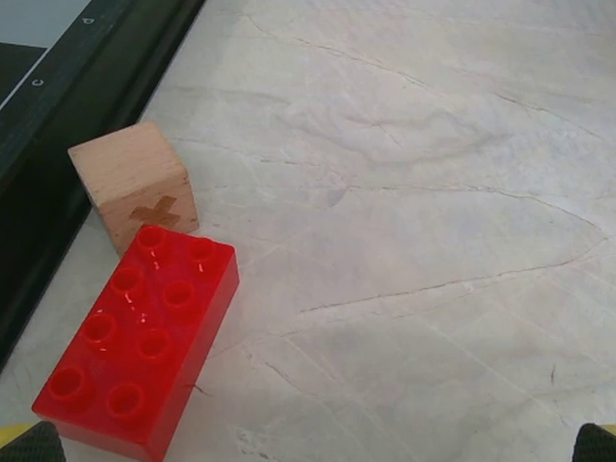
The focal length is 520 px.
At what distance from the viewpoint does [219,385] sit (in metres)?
0.153

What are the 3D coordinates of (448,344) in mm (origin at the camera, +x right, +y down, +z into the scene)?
(44, 36, 163)

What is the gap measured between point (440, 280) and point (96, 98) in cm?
14.0

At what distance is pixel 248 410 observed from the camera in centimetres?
14.8

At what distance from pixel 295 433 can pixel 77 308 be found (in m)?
0.081

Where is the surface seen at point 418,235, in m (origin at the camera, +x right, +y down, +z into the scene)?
(0.041, 0.002, 0.191)

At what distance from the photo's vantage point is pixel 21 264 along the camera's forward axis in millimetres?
161

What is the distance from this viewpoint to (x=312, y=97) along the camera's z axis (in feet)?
0.791

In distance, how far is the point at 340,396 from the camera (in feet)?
0.497

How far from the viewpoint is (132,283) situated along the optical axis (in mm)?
150

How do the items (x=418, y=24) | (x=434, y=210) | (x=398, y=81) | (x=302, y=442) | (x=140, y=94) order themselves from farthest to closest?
(x=418, y=24) → (x=398, y=81) → (x=140, y=94) → (x=434, y=210) → (x=302, y=442)

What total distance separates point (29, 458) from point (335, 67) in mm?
218

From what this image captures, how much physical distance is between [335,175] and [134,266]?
0.089 m

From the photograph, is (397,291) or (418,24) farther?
(418,24)

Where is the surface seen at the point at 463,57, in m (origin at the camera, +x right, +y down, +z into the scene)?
(0.079, -0.087, 0.266)

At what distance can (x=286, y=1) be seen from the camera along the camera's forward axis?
0.972 feet

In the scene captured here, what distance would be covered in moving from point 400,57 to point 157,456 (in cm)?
21.3

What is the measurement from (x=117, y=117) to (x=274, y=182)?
2.71 inches

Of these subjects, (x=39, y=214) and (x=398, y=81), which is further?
(x=398, y=81)

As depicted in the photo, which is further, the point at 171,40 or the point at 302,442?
the point at 171,40

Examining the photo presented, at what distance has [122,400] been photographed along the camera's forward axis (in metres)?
0.130

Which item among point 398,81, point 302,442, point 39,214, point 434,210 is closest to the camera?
point 302,442

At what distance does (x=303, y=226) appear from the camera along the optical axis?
0.193m
